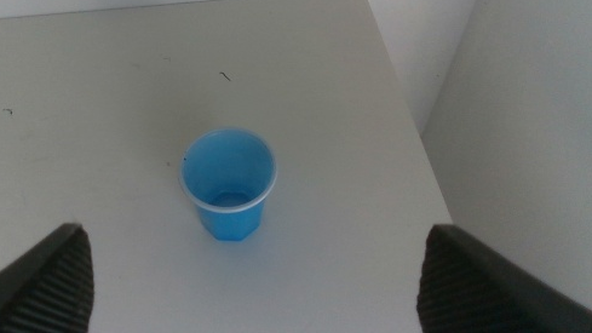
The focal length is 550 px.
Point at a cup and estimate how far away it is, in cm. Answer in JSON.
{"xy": [226, 165], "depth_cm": 44.5}
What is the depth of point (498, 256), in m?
0.098
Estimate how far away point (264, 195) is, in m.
0.386
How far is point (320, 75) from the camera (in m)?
0.550
